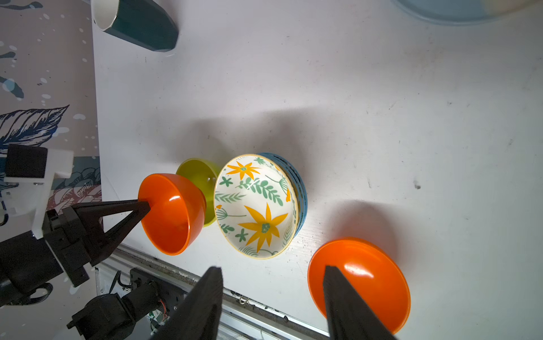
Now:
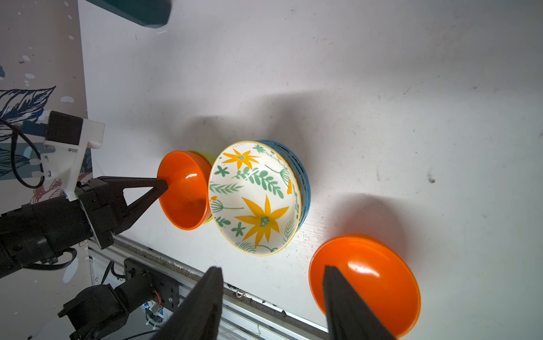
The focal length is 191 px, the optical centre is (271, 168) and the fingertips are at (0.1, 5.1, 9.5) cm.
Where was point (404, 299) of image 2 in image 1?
[396, 298]
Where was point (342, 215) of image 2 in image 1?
[338, 221]
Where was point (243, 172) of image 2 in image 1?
[245, 182]
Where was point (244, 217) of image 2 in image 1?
[246, 224]
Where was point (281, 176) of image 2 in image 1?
[280, 185]
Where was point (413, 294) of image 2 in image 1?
[404, 293]
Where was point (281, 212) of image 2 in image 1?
[281, 218]
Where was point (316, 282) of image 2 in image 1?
[315, 285]
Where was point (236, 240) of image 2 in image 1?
[239, 245]
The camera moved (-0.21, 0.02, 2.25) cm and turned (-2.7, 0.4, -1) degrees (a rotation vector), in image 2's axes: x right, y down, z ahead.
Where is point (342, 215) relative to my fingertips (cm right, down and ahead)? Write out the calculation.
Same point in image 1: (338, 221)
Lens distortion: small
Corrected for the turn = (338, 221) rotated by (2.7, -0.4, 1) degrees = (335, 212)
Shift in x = 335 − 342 = -7 px, too small to triangulate
Estimated depth ≈ 26.2 cm
Right of the camera ≈ 9.9 cm
Down from the camera ≈ 6.0 cm
From the fingertips = (right, down, depth) − fingertips = (9.9, 6.0, 26.2) − (0.1, 5.1, 9.5) = (9.8, 0.9, 16.7) cm
Would closing now pinch that exact spot? no
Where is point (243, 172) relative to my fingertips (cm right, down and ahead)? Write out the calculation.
Same point in image 1: (245, 182)
Lens distortion: small
Corrected for the turn = (245, 182) rotated by (2.7, -0.4, 1) degrees = (244, 173)
Shift in x = 244 − 243 = 1 px, too small to triangulate
Estimated depth ≈ 26.0 cm
Right of the camera = (x − centre x) × depth / focal length = (243 − 271) × 26.0 / 191 = -3.8 cm
Down from the camera = (y − centre y) × depth / focal length = (172 − 168) × 26.0 / 191 = 0.5 cm
From the fingertips = (right, down, depth) − fingertips = (-3.8, 0.5, 26.0) − (0.1, 5.1, 9.5) = (-3.9, -4.6, 16.5) cm
Would closing now pinch that exact spot? no
